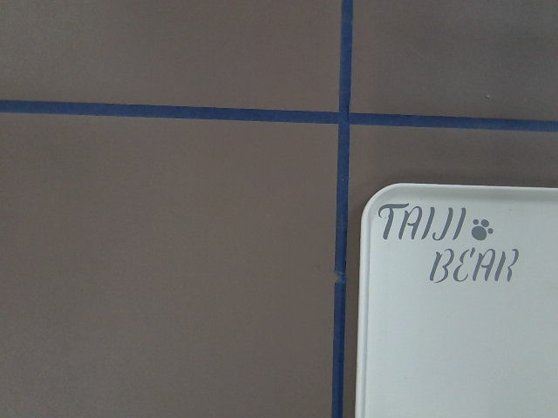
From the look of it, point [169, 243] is 337 mm from the camera.
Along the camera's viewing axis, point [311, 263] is 348 mm out.
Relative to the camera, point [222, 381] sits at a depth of 345 mm.
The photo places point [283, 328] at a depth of 348 mm.
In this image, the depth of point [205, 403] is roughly 344 mm.
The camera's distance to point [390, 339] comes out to 353 mm.
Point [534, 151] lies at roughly 361 mm from the camera.
